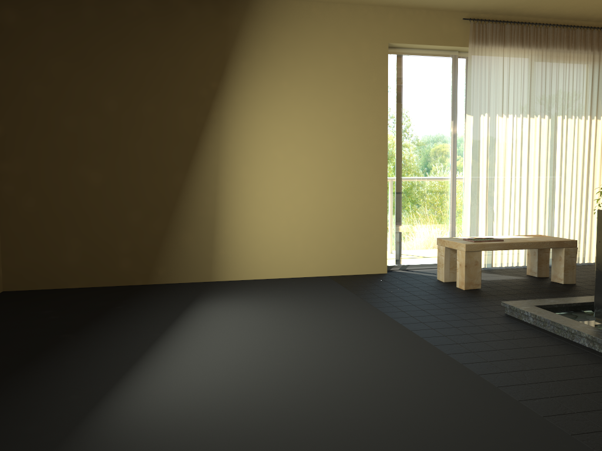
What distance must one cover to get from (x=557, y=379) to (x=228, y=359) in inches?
64.0

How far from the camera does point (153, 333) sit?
3.26m

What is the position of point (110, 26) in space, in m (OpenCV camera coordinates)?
(-1.68, -1.69, 4.60)

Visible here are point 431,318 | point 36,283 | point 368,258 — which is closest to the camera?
point 431,318

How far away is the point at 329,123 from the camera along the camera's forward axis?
5.10 meters

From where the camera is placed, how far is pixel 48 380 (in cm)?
249

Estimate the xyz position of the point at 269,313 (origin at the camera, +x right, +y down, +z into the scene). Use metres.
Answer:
(-0.22, 0.69, 3.73)

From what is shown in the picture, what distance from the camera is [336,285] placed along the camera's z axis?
475cm

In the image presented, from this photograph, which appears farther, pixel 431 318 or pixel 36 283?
pixel 36 283

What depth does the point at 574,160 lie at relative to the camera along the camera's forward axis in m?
5.68

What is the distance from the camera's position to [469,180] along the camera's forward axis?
213 inches

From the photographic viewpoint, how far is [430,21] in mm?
5259

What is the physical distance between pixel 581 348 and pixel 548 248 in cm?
232

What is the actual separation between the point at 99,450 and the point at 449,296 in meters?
3.09

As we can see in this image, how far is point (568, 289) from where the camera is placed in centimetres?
450

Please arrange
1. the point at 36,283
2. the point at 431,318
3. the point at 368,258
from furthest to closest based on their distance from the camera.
the point at 368,258
the point at 36,283
the point at 431,318

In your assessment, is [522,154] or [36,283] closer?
[36,283]

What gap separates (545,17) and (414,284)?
3226 millimetres

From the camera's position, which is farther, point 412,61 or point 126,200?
point 412,61

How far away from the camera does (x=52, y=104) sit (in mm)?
4542

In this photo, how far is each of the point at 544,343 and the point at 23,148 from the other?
4301 millimetres

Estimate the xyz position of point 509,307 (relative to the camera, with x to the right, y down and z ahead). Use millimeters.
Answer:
(1444, 623, 3611)

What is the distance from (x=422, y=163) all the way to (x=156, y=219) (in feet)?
9.14
